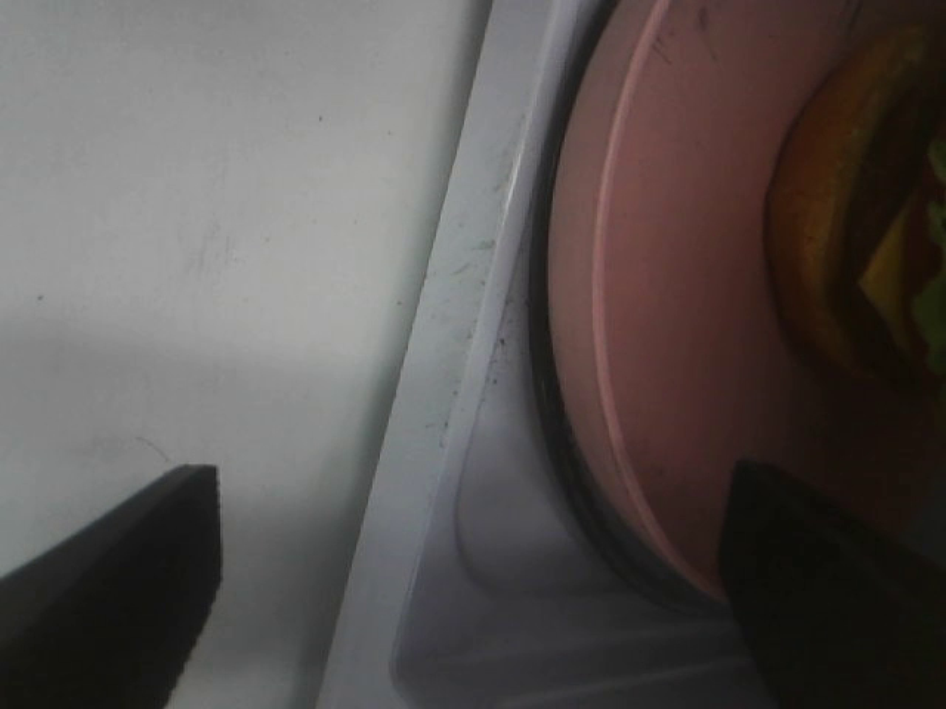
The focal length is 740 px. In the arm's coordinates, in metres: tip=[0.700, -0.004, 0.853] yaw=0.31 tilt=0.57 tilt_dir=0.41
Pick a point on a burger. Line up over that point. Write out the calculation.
Burger: at (855, 220)
Going straight down, the gripper lands at: (260, 342)
Gap right in the picture: about 0.136 m
Gap up in the picture: about 0.034 m
Picture right, in the arm's axes = (cos(yaw), sin(yaw)) = (cos(0.31), sin(0.31)) = (0.952, 0.305)
Picture up, in the arm's axes = (-sin(yaw), cos(yaw)) = (-0.305, 0.952)
Move = gap right * picture right + gap up * picture up = 0.136 * (0.952, 0.305) + 0.034 * (-0.305, 0.952) = (0.119, 0.074) m
Target = tip + move = (0.700, -0.004) + (0.119, 0.074) = (0.819, 0.070) m
Distance to move = sqrt(0.119^2 + 0.074^2) = 0.140 m
Lined up before the move (within 0.02 m)? 0.140 >= 0.02, so no
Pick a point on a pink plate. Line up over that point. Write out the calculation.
Pink plate: at (682, 377)
Going straight down, the gripper lands at: (260, 342)
Gap right in the picture: about 0.103 m
Gap up in the picture: about -0.012 m
Picture right, in the arm's axes = (cos(yaw), sin(yaw)) = (cos(0.31), sin(0.31)) = (0.952, 0.305)
Picture up, in the arm's axes = (-sin(yaw), cos(yaw)) = (-0.305, 0.952)
Move = gap right * picture right + gap up * picture up = 0.103 * (0.952, 0.305) + (-0.012) * (-0.305, 0.952) = (0.102, 0.020) m
Target = tip + move = (0.700, -0.004) + (0.102, 0.020) = (0.802, 0.016) m
Distance to move = sqrt(0.102^2 + 0.020^2) = 0.104 m
Lined up before the move (within 0.02 m)? 0.104 >= 0.02, so no
